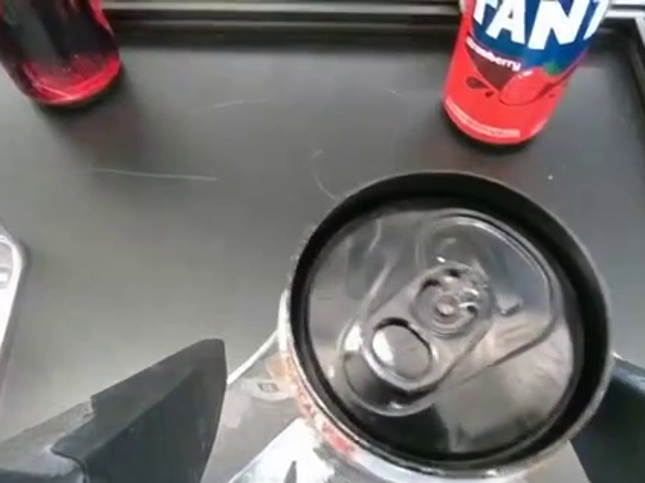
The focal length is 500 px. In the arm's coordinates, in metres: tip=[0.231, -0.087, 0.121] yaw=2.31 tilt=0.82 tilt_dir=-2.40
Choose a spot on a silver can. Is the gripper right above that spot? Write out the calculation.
Silver can: pixel (447, 340)
Where the gripper would land: (391, 359)
Gap right in the picture ≈ 0.006 m
Gap up in the picture ≈ -0.007 m (as if seen from straight overhead; perspective puts the point's pixel above the landing spot)
Picture right, in the arm's axes = (cos(yaw), sin(yaw)) = (cos(2.31), sin(2.31)) = (-0.674, 0.739)
Picture up, in the arm's axes = (-sin(yaw), cos(yaw)) = (-0.739, -0.674)
Move = gap right · picture right + gap up · picture up = 0.006 · (-0.674, 0.739) + (-0.007) · (-0.739, -0.674) = (0.001, 0.009) m
Target = tip + move = (0.231, -0.087) + (0.001, 0.009) = (0.232, -0.078) m
Distance to move = √(0.001² + 0.009²) = 0.009 m
Lined up (within 0.02 m)? 0.009 < 0.02, so yes
